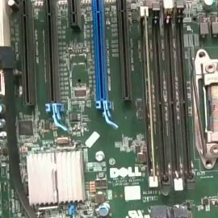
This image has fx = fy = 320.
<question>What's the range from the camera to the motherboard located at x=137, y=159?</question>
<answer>27.0 centimeters</answer>
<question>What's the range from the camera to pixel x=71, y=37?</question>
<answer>28.2 centimeters</answer>
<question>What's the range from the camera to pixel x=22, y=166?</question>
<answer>27.9 centimeters</answer>
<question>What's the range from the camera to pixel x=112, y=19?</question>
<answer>27.9 centimeters</answer>
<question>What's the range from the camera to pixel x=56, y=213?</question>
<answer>27.4 centimeters</answer>
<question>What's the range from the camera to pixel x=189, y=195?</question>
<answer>26.5 centimeters</answer>
